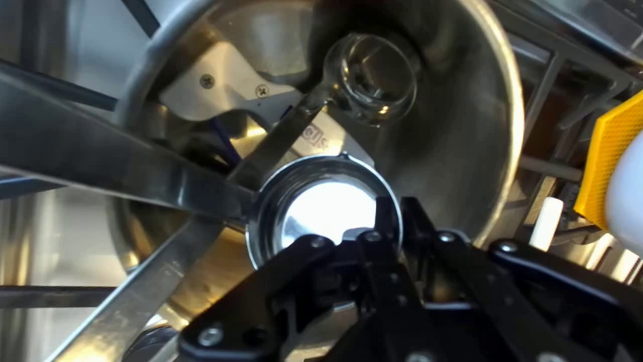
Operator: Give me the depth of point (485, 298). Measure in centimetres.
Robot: Roughly 9.1 cm.
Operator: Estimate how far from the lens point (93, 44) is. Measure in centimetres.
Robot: Roughly 22.0 cm.
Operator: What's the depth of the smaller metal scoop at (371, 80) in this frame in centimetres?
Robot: Roughly 21.8 cm.
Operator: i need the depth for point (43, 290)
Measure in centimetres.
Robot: Roughly 22.2 cm.
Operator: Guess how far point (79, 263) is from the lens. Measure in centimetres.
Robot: Roughly 25.8 cm.
